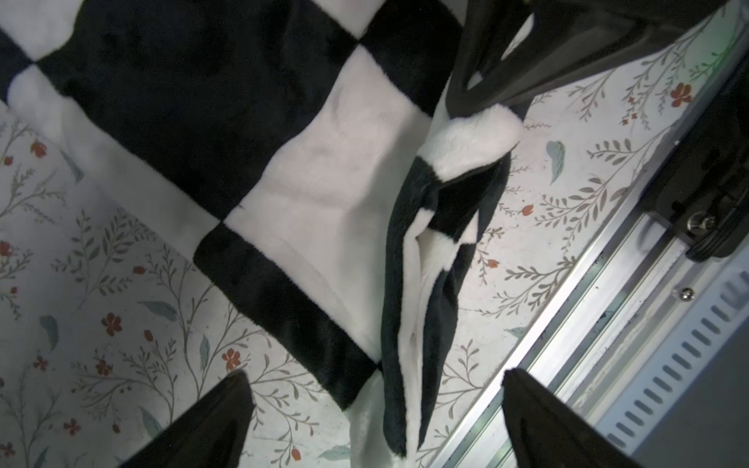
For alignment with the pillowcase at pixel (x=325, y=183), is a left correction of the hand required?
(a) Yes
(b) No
a
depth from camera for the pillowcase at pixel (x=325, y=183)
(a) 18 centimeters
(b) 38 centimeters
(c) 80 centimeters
a
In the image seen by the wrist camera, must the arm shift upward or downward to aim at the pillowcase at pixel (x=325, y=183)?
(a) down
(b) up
b
